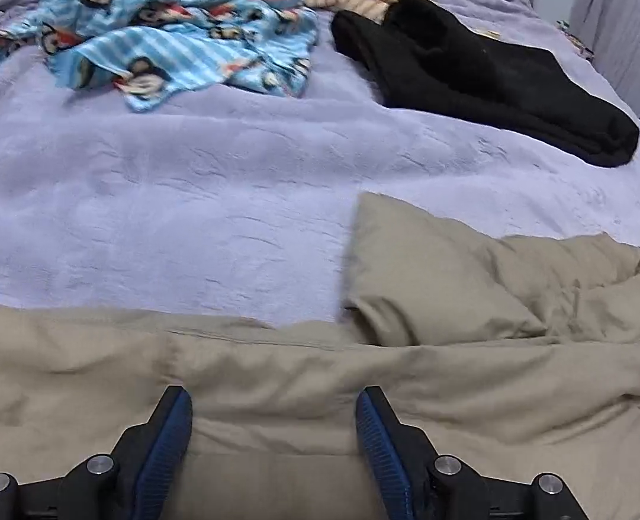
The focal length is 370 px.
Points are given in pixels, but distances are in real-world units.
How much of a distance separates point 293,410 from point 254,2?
50.9 cm

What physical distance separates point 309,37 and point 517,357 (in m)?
0.42

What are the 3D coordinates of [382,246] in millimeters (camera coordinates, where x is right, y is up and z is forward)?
(28, 6, 161)

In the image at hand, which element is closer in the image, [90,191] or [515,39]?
[90,191]

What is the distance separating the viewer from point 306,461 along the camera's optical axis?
0.11 m

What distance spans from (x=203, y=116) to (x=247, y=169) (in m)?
0.07

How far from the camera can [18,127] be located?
0.24 meters

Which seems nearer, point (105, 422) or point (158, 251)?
point (105, 422)

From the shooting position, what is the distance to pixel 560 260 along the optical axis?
0.662ft

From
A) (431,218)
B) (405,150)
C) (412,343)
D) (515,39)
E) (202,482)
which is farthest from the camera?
(515,39)

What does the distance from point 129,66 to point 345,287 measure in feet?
0.93

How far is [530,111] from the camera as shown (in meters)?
0.37

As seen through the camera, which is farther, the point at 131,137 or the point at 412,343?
the point at 131,137

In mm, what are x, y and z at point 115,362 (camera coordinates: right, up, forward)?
(-74, -36, 114)

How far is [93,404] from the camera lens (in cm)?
10.8

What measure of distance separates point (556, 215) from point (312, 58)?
0.31 metres

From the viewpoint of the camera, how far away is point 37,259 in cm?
17.1

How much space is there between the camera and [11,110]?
25.8cm

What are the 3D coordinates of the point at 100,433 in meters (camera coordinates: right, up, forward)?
(-0.078, -0.062, 0.104)

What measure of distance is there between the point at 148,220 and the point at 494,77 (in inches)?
14.97

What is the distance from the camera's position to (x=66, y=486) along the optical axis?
52 millimetres

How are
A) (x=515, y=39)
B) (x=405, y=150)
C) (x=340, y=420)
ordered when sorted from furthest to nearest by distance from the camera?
(x=515, y=39) → (x=405, y=150) → (x=340, y=420)

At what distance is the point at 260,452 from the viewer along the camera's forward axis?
111 mm
